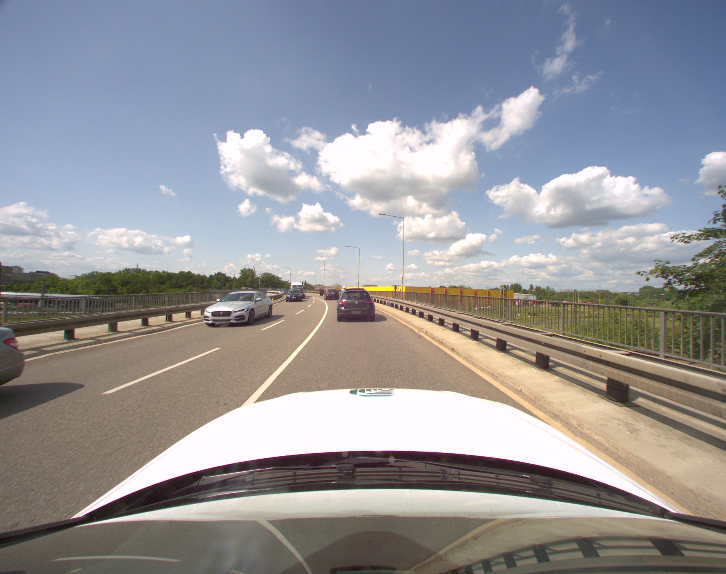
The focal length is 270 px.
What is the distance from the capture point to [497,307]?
36.6ft

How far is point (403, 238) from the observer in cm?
2767

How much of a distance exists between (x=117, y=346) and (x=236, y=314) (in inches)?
154

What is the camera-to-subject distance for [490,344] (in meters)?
6.60

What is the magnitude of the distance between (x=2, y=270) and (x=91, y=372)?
1169 inches

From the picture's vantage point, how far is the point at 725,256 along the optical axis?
26.1ft

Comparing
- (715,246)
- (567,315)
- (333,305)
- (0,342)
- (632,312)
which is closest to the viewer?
(0,342)

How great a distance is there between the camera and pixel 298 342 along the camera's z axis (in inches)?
296

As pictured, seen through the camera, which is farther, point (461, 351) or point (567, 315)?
point (567, 315)

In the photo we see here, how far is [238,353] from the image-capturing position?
20.7 ft

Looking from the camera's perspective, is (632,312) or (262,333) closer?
(632,312)

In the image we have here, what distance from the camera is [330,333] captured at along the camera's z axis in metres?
8.91

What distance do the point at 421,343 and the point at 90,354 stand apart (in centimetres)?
827

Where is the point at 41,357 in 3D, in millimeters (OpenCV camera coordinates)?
(-4962, 1084, 4132)

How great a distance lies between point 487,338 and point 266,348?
5.87 meters

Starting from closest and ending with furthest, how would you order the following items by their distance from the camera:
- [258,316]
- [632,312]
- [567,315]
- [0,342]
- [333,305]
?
[0,342] < [632,312] < [567,315] < [258,316] < [333,305]

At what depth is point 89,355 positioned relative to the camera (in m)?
6.54

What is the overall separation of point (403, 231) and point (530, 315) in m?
19.7

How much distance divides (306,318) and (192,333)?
16.3 ft

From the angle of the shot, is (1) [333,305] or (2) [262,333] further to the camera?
(1) [333,305]

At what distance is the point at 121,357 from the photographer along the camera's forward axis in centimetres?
624

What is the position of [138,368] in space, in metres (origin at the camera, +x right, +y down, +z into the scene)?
(-4.50, 1.60, 5.32)

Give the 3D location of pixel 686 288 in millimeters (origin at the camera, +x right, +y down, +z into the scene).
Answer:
(10641, 114, 9065)
